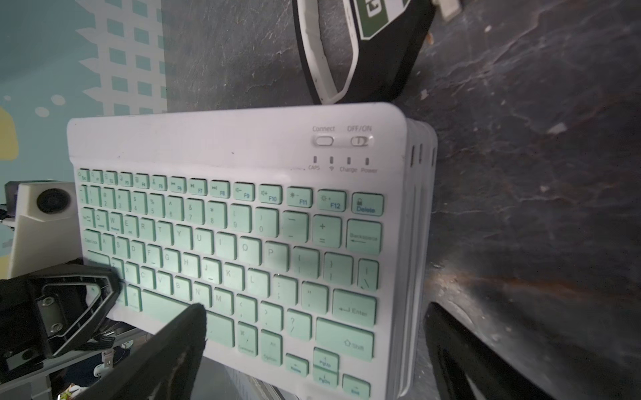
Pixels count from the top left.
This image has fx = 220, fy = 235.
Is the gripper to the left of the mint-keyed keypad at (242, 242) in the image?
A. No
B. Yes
A
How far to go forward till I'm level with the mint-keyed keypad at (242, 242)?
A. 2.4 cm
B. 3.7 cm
B
